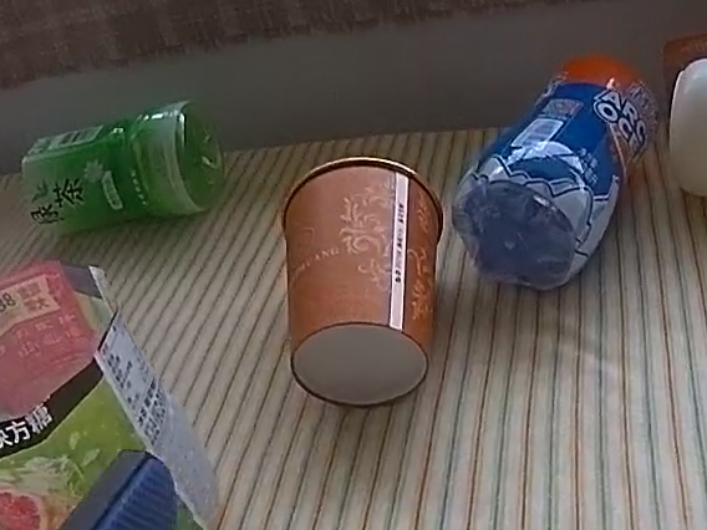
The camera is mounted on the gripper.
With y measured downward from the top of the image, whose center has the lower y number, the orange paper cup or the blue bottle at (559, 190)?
the blue bottle
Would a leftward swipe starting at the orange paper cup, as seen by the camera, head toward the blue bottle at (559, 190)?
no
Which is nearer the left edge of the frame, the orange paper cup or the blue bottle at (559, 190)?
the orange paper cup
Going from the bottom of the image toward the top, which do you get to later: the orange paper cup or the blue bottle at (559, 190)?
the blue bottle
